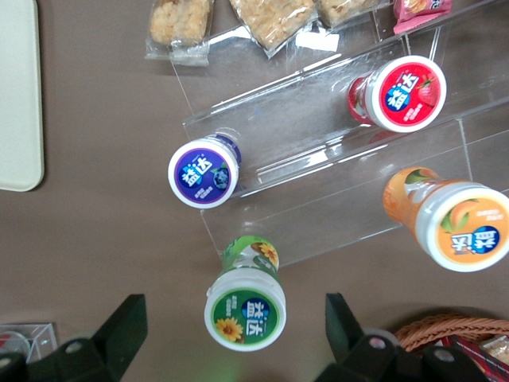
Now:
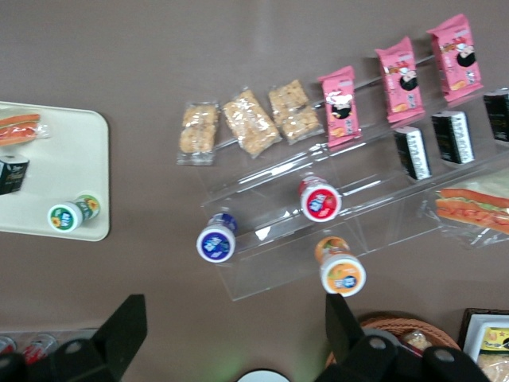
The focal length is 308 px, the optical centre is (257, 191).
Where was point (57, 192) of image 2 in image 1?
out of view
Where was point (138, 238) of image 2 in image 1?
[89, 189]
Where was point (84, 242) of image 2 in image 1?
[5, 192]
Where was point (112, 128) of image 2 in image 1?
[44, 8]
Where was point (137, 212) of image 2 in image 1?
[86, 149]
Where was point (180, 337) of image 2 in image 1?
[152, 337]
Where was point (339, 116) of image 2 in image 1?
out of view
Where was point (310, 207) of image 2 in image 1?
[387, 102]
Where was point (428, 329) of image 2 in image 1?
out of view
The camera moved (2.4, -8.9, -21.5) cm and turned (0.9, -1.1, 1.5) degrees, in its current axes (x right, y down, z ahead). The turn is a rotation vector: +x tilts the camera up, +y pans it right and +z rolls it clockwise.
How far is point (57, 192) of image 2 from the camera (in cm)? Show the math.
Match in image 1: out of view, so can't triangulate
Depth ≈ 62.9 cm
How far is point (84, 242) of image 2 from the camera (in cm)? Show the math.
Match in image 1: (5, 192)
Lens distortion: small
With the camera's turn undone = (5, 192) rotated by (-0.9, 1.1, -1.5) degrees = (15, 203)
Parallax in x = 15 - 84 = -69 px
Pixels from centre = 15 - 257 = -242 px
Depth = (focal length * move right - pixels from centre * move ahead) / parallax = (308 * 2.4 - (-242) * (-21.5)) / (-69) = (739.2 - 5203) / (-69) = -4463.8 / (-69) = 64.7 cm
